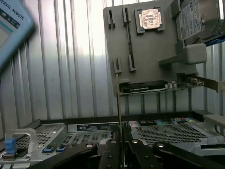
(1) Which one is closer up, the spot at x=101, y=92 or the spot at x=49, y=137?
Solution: the spot at x=49, y=137
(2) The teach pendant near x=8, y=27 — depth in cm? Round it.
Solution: about 33 cm
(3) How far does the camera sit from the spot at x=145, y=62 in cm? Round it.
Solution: about 35 cm
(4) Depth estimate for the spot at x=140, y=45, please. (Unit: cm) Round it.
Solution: about 35 cm
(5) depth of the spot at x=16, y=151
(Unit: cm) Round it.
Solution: about 22 cm
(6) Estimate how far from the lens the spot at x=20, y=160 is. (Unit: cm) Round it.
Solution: about 21 cm
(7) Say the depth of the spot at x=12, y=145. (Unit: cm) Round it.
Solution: about 21 cm
